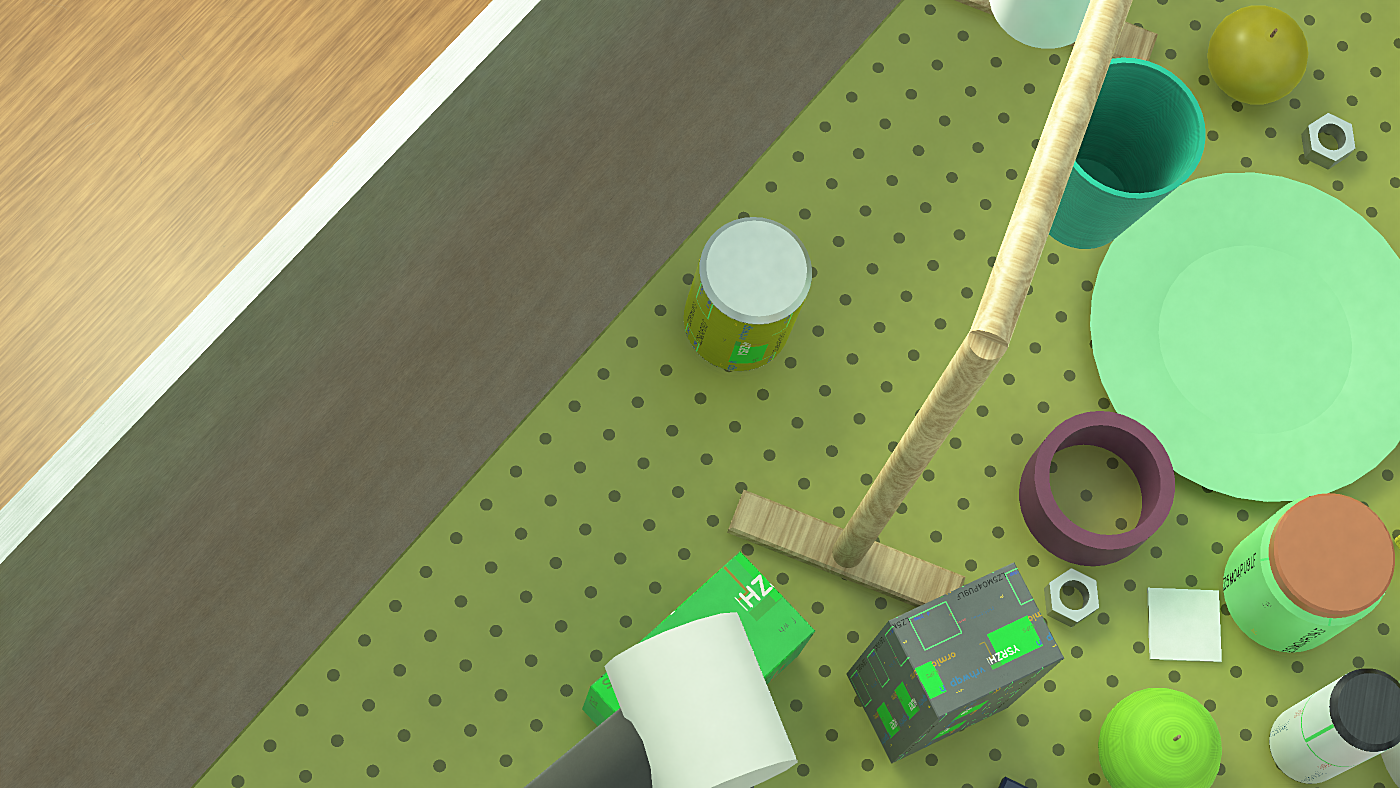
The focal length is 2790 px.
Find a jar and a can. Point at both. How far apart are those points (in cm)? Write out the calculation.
Jar: pixel (1309, 572), depth: about 179.3 cm
Can: pixel (747, 293), depth: about 180.8 cm
Difference in the image plane: about 40.3 cm
Depth difference = 180.8 - 179.3 = 1.5 cm
Total distance = sqrt(difference in the image plane^2 + depth difference^2) = sqrt(40.3^2 + 1.5^2) = 40.3 cm
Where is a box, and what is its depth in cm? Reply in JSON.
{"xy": [953, 662], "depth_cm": 169.3}
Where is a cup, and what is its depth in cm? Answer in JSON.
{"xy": [1129, 153], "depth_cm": 160.9}
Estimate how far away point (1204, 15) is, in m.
2.03
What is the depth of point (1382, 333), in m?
1.96
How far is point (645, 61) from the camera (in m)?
1.94
